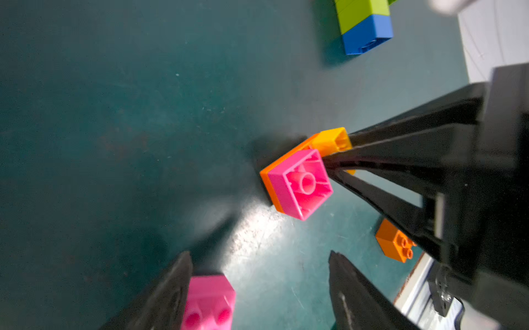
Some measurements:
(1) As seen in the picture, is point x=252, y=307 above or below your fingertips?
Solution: Below
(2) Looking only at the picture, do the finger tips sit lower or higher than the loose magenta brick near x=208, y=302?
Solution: Higher
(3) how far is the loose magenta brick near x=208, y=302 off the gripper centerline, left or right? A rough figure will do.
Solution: Left by 3 centimeters
